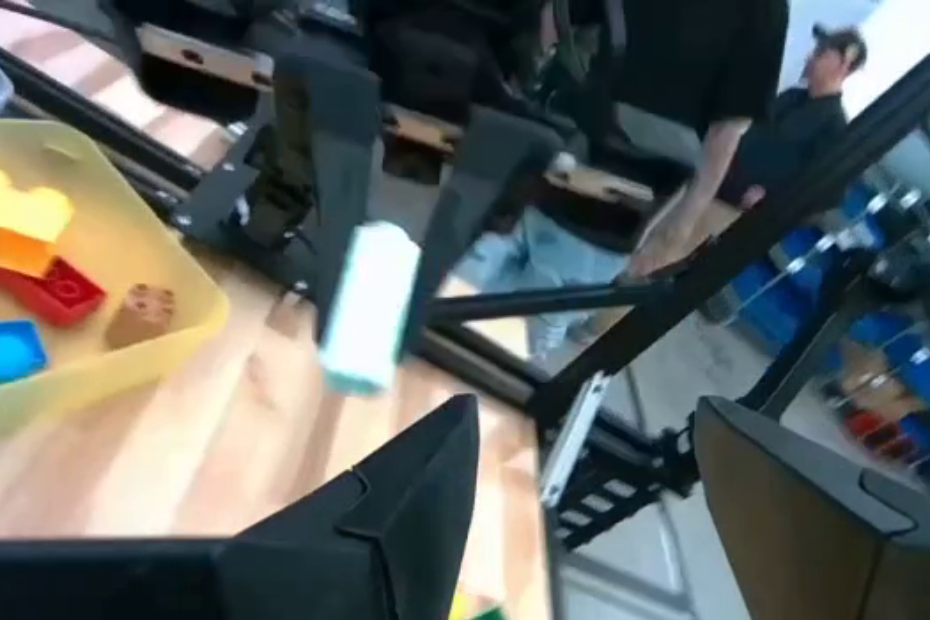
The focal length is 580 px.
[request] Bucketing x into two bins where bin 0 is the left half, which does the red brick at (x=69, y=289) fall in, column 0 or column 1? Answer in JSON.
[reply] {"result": "column 0"}
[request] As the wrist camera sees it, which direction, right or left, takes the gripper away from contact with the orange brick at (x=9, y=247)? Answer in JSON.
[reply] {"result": "right"}
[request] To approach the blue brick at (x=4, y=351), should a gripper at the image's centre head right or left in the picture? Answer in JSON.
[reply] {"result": "left"}
